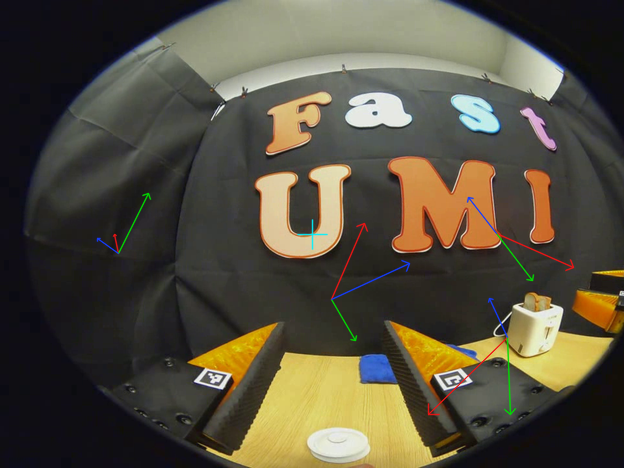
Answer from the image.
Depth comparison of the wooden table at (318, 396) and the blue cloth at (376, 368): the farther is the blue cloth.
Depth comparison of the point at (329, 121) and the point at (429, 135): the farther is the point at (329, 121).
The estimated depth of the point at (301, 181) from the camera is 66 cm.
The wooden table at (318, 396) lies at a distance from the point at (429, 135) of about 91 cm.
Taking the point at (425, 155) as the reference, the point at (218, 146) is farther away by 22 cm.
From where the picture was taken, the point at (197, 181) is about 72 cm away.
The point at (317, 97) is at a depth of 69 cm.
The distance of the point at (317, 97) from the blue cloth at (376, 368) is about 110 cm.
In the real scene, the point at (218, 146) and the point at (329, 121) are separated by 47 cm, point to point.
